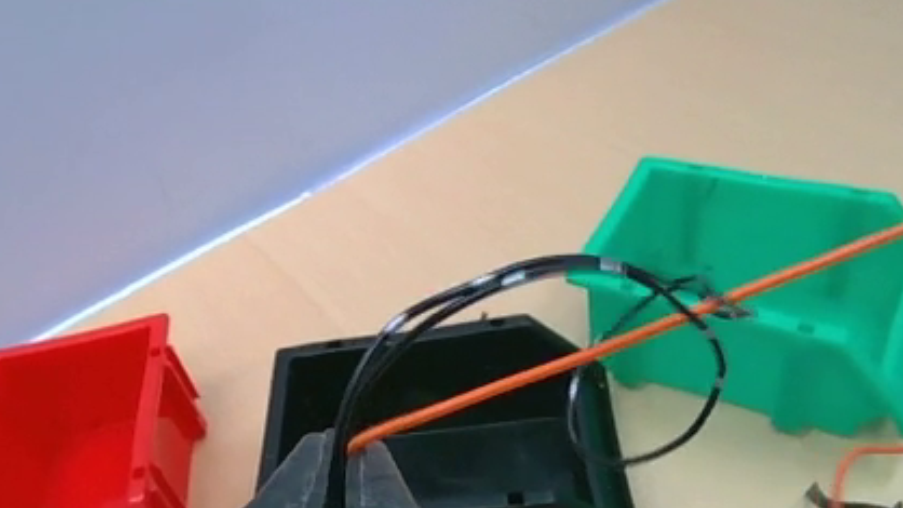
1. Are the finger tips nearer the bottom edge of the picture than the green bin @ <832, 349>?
Yes.
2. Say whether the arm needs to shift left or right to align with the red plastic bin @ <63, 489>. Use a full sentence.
The side of the gripper that the red plastic bin @ <63, 489> is on is the left.
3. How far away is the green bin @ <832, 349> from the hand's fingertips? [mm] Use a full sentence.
The green bin @ <832, 349> is located 332 mm from the end effector's fingertips.
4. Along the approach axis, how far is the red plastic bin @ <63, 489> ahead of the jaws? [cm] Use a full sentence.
Moving straight along its axis, the tool tip reaches the level of the red plastic bin @ <63, 489> after 19.3 cm.
